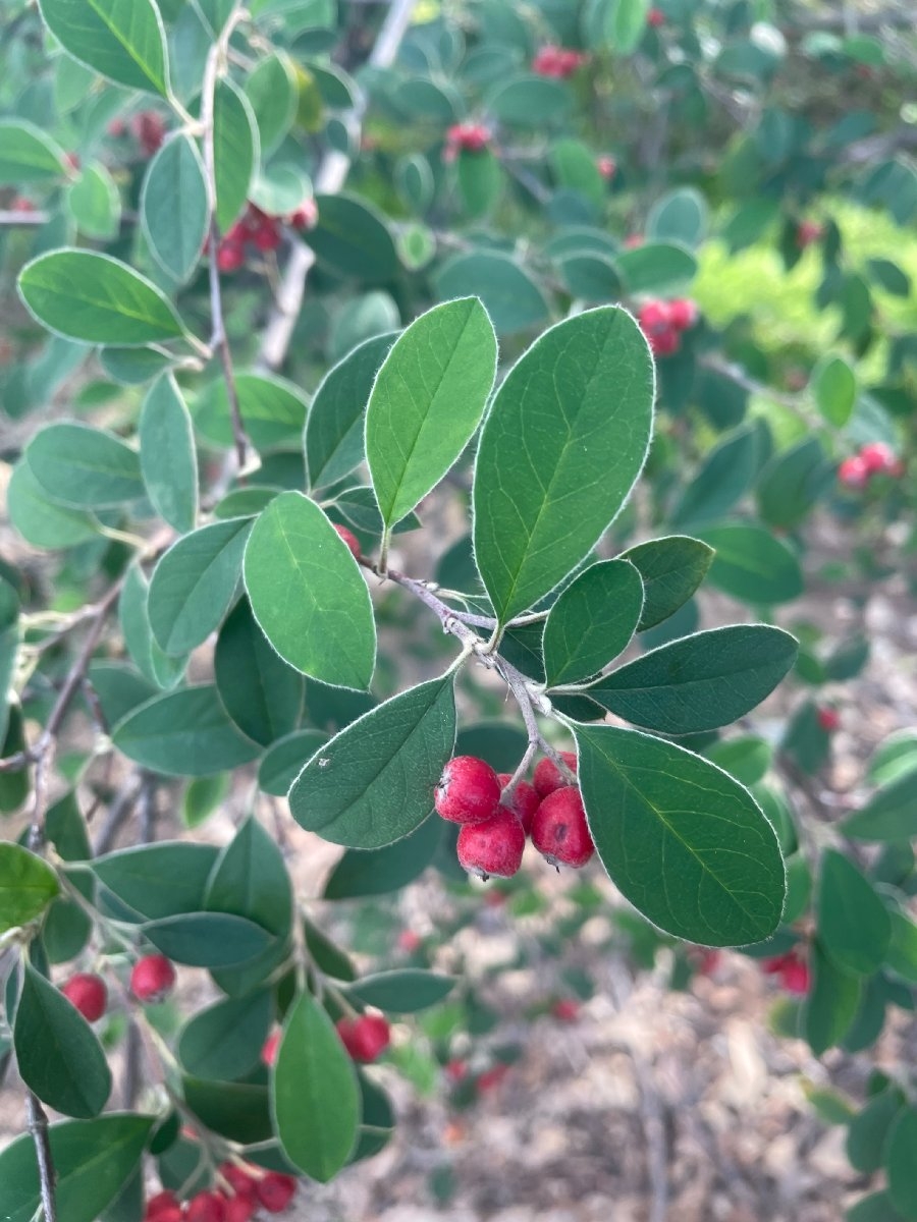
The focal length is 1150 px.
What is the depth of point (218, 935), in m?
0.153
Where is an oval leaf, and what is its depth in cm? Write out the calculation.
Position in the image: (681, 838)
Edge pixels: (581, 728), (769, 934)
Apparent size = √((769 - 581)² + (934 - 728)²) = 279 px
Real size ≈ 2.7 cm
Distance from the camera = focal length · real size / apparent size = 1150 · 2.7 / 279 = 11.1 cm
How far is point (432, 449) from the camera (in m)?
0.120
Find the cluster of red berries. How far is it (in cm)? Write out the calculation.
Position in the image: (514, 815)
Edge pixels: (434, 799), (588, 831)
Apparent size = √((588 - 434)² + (831 - 799)²) = 157 px
Real size ≈ 1.6 cm
Distance from the camera = focal length · real size / apparent size = 1150 · 1.6 / 157 = 11.7 cm
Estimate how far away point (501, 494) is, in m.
0.114
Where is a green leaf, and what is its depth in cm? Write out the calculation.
Position in the image: (558, 454)
Edge pixels: (497, 616), (615, 308)
Apparent size = √((615 - 497)² + (616 - 308)²) = 330 px
Real size ≈ 3.2 cm
Distance from the camera = focal length · real size / apparent size = 1150 · 3.2 / 330 = 11.2 cm
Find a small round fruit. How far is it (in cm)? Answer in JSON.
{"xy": [562, 829], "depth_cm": 11.4}
